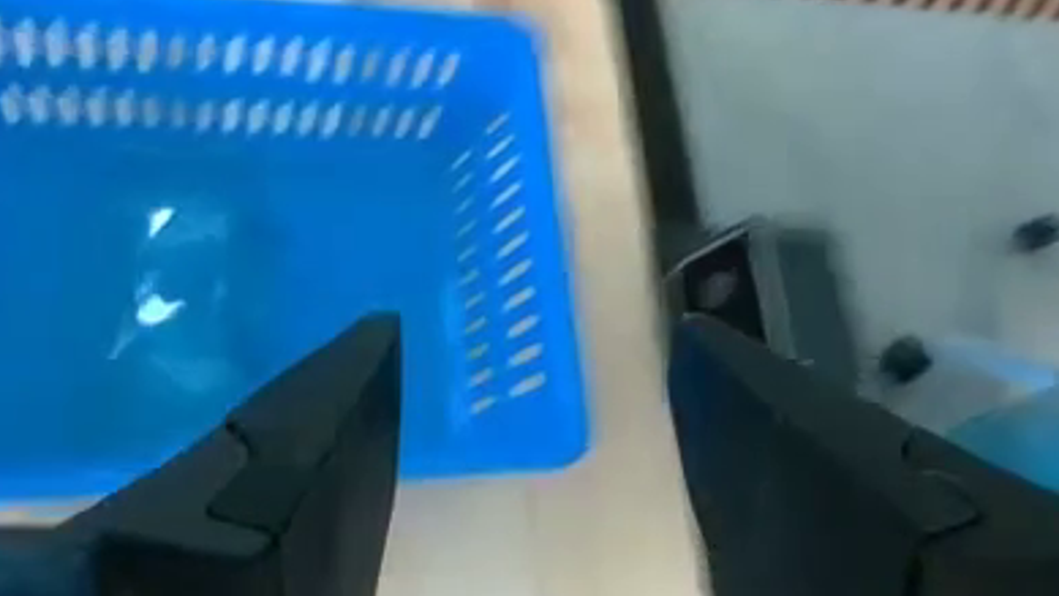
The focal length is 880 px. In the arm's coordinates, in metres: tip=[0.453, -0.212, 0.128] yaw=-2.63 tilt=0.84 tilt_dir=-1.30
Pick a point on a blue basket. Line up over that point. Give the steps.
Blue basket: pixel (167, 172)
Going straight down, the gripper lands at: (414, 475)
Gap right in the image ~ -0.066 m
Gap up in the image ~ 0.090 m
Image right, in the arm's axes = (cos(yaw), sin(yaw)) = (cos(-2.63), sin(-2.63)) = (-0.872, -0.490)
Image up, in the arm's axes = (-sin(yaw), cos(yaw)) = (0.490, -0.872)
Move = gap right * image right + gap up * image up = -0.066 * (-0.872, -0.490) + 0.090 * (0.490, -0.872) = (0.102, -0.046) m
Goal = tip + move = (0.453, -0.212) + (0.102, -0.046) = (0.555, -0.258) m
Distance to move = sqrt(0.102**2 + (-0.046)**2) = 0.112 m
Lined up already (within 0.02 m)? 0.112 >= 0.02, so no
